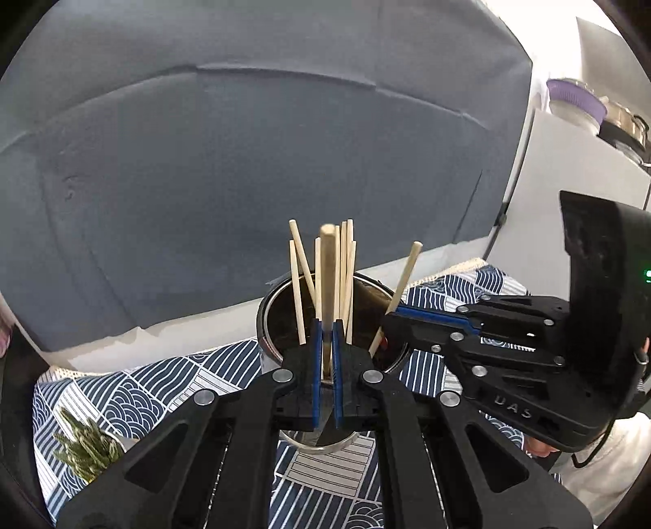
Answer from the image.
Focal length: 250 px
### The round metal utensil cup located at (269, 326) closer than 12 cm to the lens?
No.

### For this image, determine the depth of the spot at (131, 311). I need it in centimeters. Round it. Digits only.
26

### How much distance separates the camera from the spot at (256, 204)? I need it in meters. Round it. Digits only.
0.27

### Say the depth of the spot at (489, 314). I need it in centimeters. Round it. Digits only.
13

